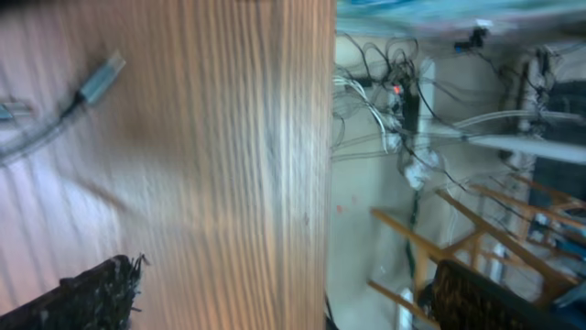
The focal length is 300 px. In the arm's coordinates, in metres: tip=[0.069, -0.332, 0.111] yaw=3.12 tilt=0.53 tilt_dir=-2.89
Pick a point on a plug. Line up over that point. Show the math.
Plug: at (102, 77)
Going straight down, the gripper lands at: (201, 170)
Error right in the image ≈ -0.048 m
Error up in the image ≈ 0.060 m
Image right, in the arm's axes = (cos(yaw), sin(yaw)) = (cos(3.12), sin(3.12)) = (-1.000, 0.022)
Image up, in the arm's axes = (-sin(yaw), cos(yaw)) = (-0.022, -1.000)
Move = error right × image right + error up × image up = -0.048 × (-1.000, 0.022) + 0.060 × (-0.022, -1.000) = (0.047, -0.061) m
New position = tip + move = (0.069, -0.332) + (0.047, -0.061) = (0.116, -0.393) m
Distance to move = √(0.047² + (-0.061)²) = 0.077 m
Lined up already (within 0.02 m)? 0.077 ≥ 0.02, so no
